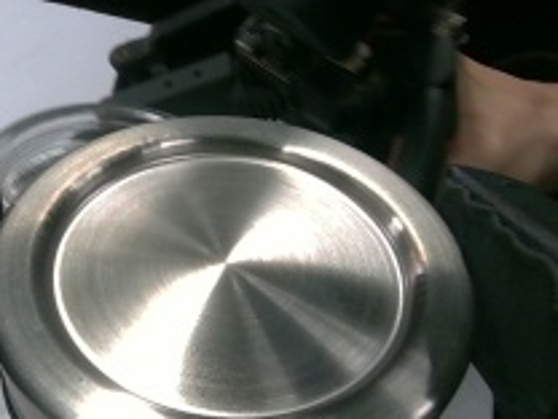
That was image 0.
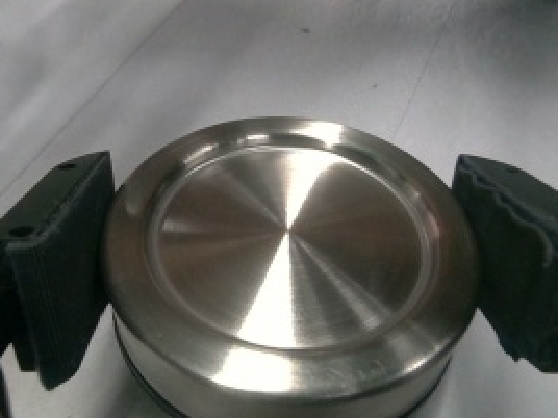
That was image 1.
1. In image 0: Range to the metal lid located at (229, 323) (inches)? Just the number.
3.2
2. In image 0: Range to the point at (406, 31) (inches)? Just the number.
6.0
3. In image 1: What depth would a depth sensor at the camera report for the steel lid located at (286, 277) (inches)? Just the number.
3.1
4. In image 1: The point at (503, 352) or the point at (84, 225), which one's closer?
point at (84, 225)
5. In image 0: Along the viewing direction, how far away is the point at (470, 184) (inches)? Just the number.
4.1
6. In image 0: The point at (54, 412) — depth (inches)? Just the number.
2.6
